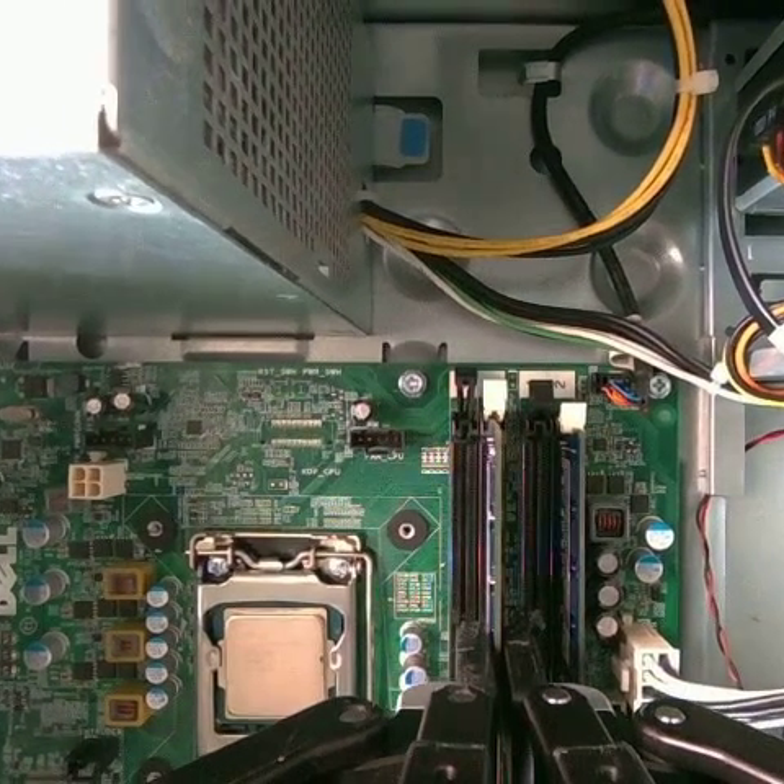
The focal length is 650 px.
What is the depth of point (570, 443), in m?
0.170
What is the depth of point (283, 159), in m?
0.102
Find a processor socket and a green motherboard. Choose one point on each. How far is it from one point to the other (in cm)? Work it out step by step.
Processor socket: pixel (270, 655), depth ≈ 18.6 cm
Green motherboard: pixel (263, 443), depth ≈ 19.2 cm
Offset in the image plane ≈ 6.1 cm
Depth offset = 19.2 - 18.6 = 0.6 cm
Straight-line distance = sqrt(offset in the image plane^2 + depth offset^2) = sqrt(6.1^2 + 0.6^2) = 6.1 cm
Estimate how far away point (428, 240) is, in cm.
17.3
